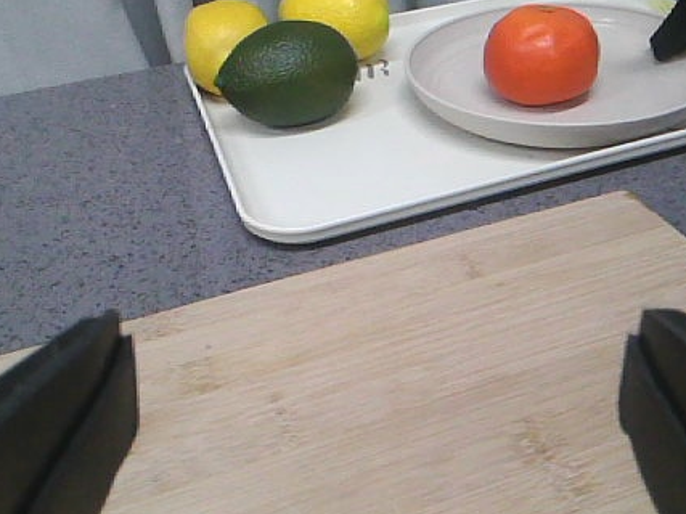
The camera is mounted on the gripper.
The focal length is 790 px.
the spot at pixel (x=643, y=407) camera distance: 4.1 inches
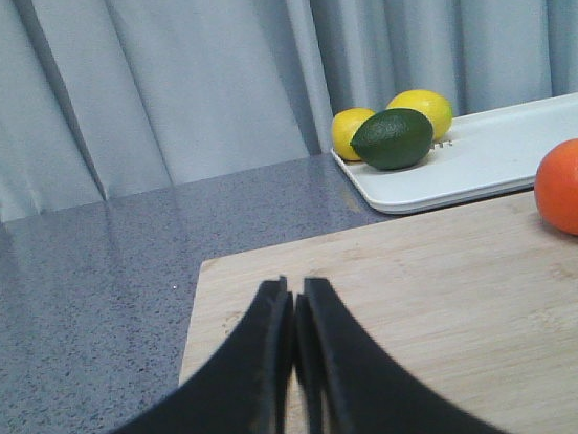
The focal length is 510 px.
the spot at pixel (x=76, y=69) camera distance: 24.1 inches
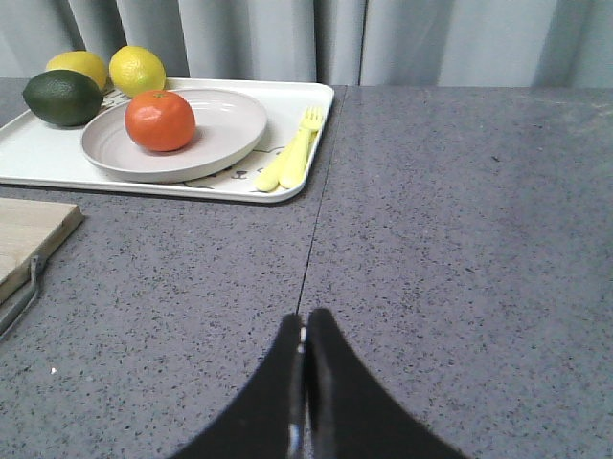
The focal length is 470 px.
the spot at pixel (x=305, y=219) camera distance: 16.4 inches
